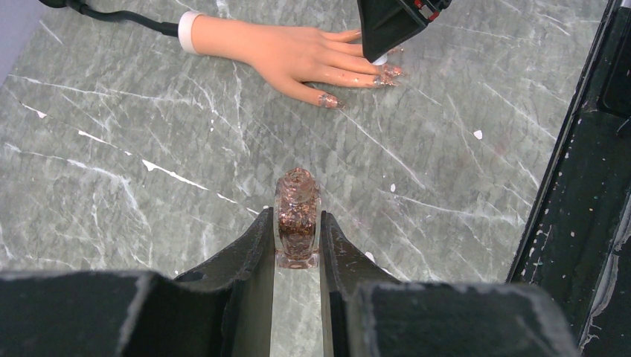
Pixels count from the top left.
[INFO] the surface at (361, 175) depth value: 13.9 inches
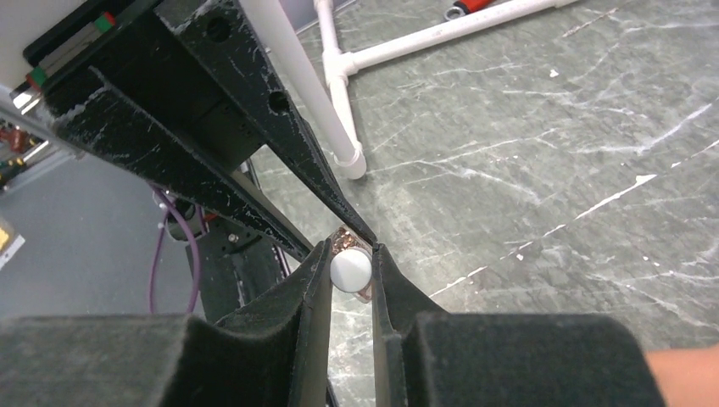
[INFO] the surface at (279, 47) depth value: 11.6 inches
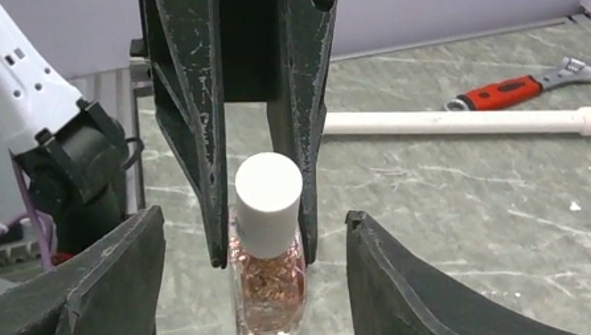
[INFO] the surface at (369, 25) depth value: 33.4 inches
